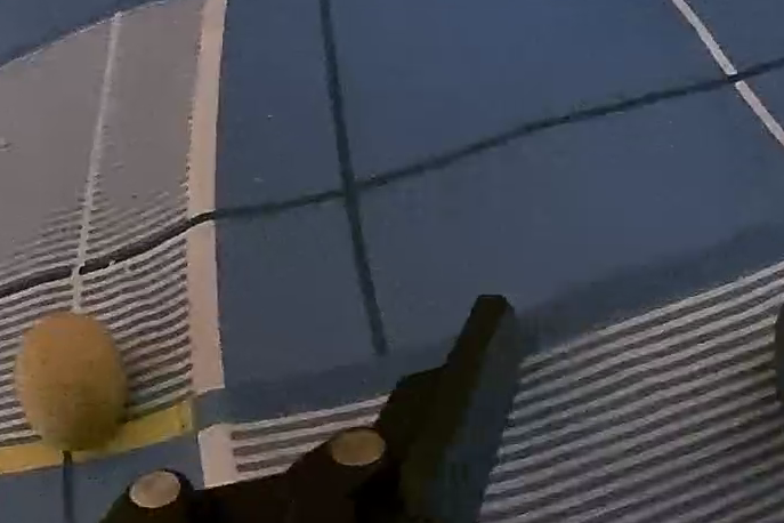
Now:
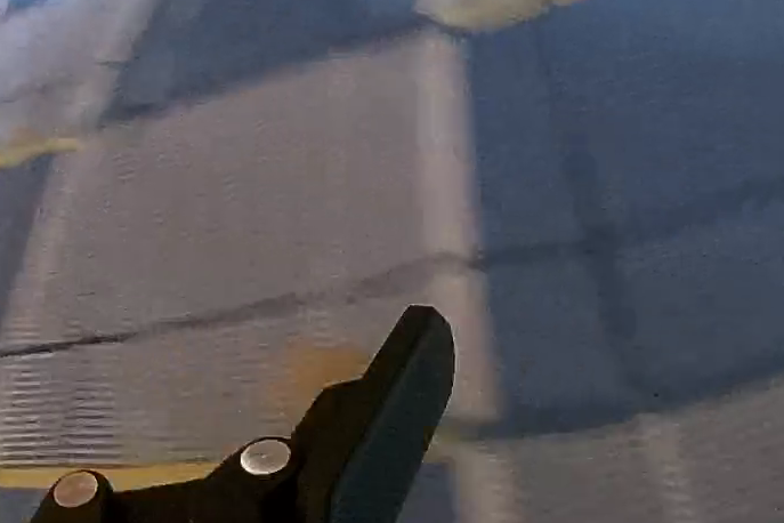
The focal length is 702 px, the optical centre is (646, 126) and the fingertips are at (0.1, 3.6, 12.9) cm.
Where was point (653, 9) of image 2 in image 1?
out of view
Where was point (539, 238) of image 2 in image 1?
[291, 189]
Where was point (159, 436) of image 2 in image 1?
out of view
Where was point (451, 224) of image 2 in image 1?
[206, 182]
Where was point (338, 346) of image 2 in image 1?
[87, 318]
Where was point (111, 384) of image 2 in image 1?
out of view
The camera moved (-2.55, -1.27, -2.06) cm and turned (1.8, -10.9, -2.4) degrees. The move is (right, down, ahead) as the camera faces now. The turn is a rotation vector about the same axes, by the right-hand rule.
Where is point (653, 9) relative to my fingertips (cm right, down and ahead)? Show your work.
In image 1: out of view, so can't triangulate
Depth: about 23.5 cm
Right of the camera = (x - centre x) * depth / focal length = (653 - 646) * 23.5 / 702 = 0.2 cm
Down from the camera = (y - centre y) * depth / focal length = (9 - 126) * 23.5 / 702 = -3.9 cm
From the fingertips = (right, down, depth) - fingertips = (0.2, -3.9, 23.5) - (0.1, 3.6, 12.9) = (0.1, -7.5, 10.6) cm
Between the fingers? no
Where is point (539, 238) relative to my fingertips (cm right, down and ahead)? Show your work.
In image 1: (291, 189)
Lens distortion: too large to triangulate
Depth: about 17.9 cm
Right of the camera = (x - centre x) * depth / focal length = (539 - 646) * 17.9 / 702 = -2.7 cm
Down from the camera = (y - centre y) * depth / focal length = (238 - 126) * 17.9 / 702 = 2.9 cm
From the fingertips = (right, down, depth) - fingertips = (-2.7, 2.9, 17.9) - (0.1, 3.6, 12.9) = (-2.8, -0.7, 5.0) cm
Between the fingers? no
